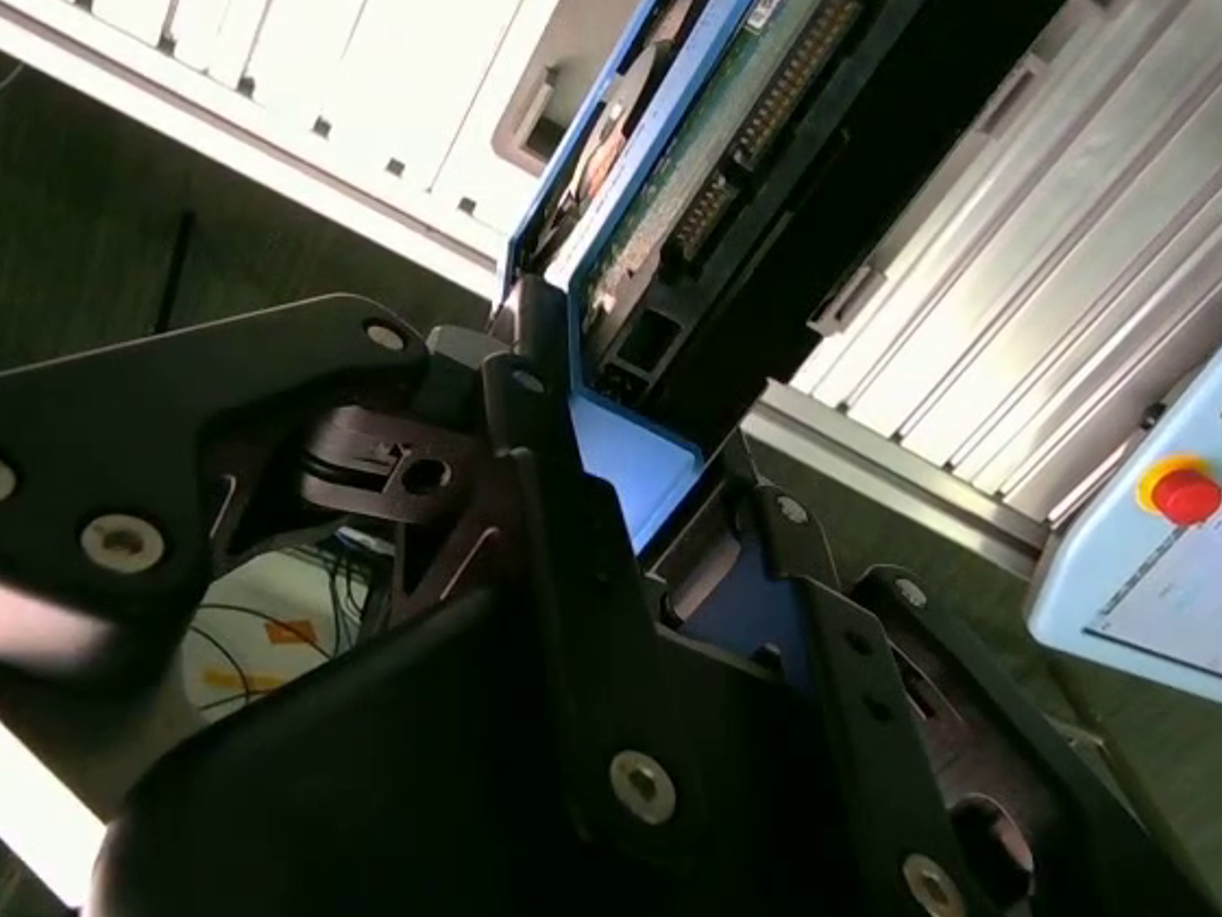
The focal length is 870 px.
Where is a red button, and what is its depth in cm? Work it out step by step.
Pixel: (1181, 491)
Edge pixels: (1167, 475), (1209, 517)
Span in the image = sqrt((1209 - 1167)^2 + (517 - 475)^2) = 59 px
True span ≈ 3.0 cm
Depth = focal length * true span / span in the image = 870 * 3.0 / 59 = 44.2 cm
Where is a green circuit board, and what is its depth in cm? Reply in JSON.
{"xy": [730, 127], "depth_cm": 12.2}
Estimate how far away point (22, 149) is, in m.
1.23
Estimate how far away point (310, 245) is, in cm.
129.0
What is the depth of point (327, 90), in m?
0.41
